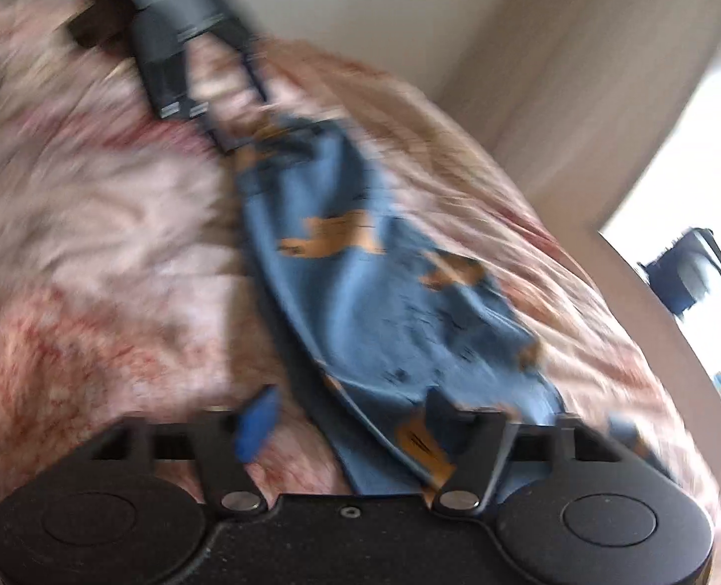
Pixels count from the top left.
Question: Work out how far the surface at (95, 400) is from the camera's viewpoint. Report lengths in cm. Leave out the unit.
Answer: 10.8

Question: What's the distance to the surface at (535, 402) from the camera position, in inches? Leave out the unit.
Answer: 8.9

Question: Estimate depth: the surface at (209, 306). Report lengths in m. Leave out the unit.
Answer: 0.173

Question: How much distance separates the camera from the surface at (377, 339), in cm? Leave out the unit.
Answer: 21.0

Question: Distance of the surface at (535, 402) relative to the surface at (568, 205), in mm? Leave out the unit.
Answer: 1703

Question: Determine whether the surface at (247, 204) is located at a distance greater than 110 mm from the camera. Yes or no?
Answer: Yes

